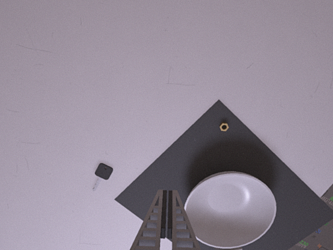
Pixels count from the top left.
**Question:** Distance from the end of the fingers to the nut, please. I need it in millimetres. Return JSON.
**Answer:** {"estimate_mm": 291}

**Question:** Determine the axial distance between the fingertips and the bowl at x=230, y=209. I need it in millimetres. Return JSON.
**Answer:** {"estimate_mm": 270}

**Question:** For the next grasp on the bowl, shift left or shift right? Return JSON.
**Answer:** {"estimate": "right"}

